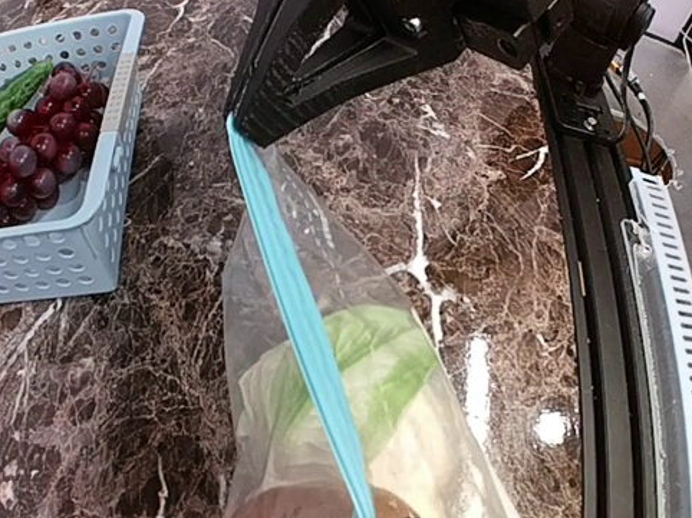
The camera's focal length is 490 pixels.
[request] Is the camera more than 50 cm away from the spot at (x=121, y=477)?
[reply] no
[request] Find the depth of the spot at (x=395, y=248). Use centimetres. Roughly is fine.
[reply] about 32 cm
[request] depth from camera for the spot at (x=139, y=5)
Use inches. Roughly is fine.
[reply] about 19 in
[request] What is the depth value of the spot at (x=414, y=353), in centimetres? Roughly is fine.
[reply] about 15 cm
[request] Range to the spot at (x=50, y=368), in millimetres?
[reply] about 254 mm
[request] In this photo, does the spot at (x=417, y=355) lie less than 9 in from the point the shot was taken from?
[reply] yes
